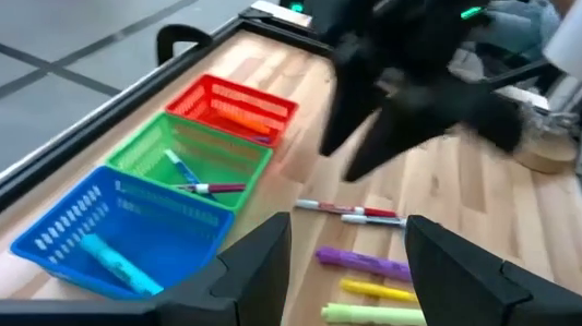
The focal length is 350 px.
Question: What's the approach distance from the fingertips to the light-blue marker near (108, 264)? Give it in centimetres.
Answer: 18.8 centimetres

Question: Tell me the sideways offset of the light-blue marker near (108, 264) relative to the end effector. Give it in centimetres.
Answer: Left 21.7 centimetres

